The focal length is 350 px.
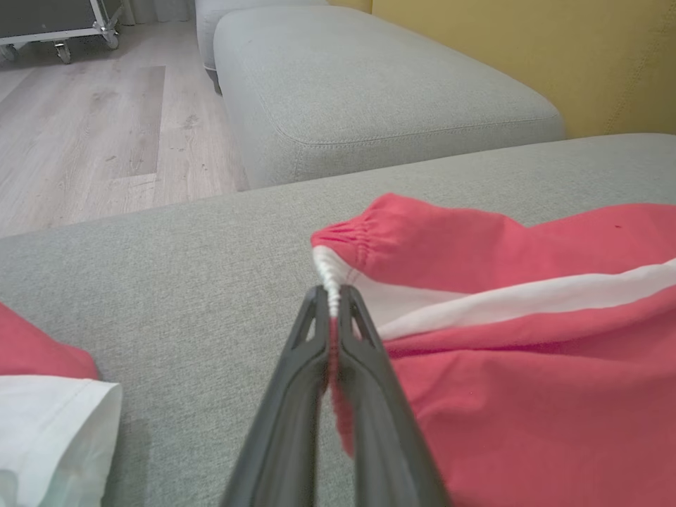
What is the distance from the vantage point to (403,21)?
118.2cm

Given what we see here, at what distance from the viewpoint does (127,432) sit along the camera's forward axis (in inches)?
6.28

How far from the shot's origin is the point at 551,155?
0.414m

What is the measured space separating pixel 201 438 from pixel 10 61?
9.439 ft

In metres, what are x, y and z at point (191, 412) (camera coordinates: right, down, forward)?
(-0.074, 0.080, 0.168)

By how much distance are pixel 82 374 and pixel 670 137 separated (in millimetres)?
753

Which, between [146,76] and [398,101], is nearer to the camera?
[398,101]

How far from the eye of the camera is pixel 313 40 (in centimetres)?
82.0

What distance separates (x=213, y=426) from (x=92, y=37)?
294.5 cm

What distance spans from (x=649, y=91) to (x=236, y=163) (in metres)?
1.031

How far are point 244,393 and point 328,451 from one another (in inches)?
2.08

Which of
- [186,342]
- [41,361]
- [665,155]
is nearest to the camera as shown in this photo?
[41,361]

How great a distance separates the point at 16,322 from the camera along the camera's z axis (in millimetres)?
163

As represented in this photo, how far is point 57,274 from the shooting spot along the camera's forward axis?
0.241 metres

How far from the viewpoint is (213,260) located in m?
0.251

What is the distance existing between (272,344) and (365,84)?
54.6 centimetres

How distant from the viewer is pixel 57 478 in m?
0.110

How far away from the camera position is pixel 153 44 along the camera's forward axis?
2230 mm

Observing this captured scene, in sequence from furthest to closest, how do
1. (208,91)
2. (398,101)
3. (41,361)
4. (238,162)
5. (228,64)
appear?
(208,91) → (238,162) → (228,64) → (398,101) → (41,361)

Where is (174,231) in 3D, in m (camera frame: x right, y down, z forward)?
(-0.135, -0.018, 0.284)

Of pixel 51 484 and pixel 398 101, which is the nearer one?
pixel 51 484

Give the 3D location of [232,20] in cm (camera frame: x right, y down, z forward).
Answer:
(-34.0, -74.9, 111.5)

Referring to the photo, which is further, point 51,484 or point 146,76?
point 146,76
